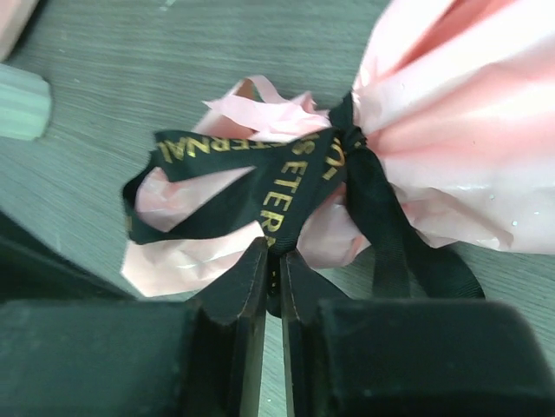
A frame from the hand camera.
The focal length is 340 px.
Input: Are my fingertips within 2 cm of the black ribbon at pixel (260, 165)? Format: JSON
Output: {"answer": false}
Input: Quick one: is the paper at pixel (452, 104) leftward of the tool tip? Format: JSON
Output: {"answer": false}
